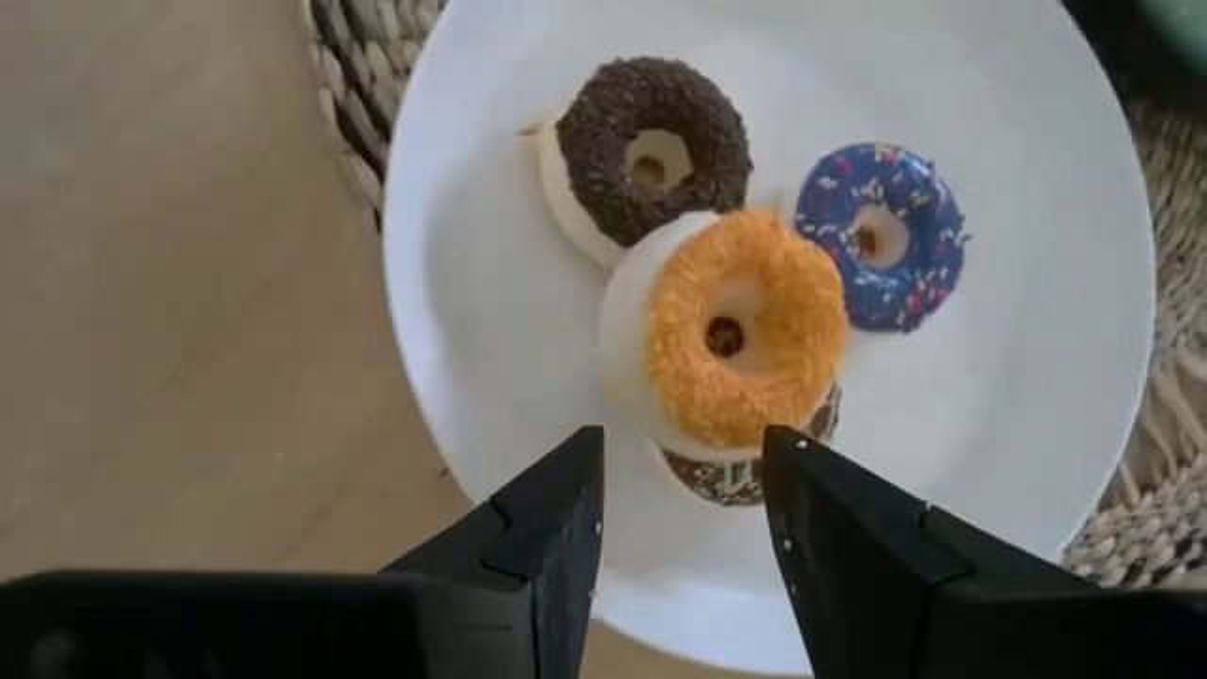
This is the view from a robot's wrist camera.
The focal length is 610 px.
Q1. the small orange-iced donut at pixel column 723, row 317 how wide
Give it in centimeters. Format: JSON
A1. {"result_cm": 4.7}

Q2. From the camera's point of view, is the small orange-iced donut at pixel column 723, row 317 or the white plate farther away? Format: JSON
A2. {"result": "white plate"}

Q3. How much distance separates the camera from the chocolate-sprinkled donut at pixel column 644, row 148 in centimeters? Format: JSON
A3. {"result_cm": 13.6}

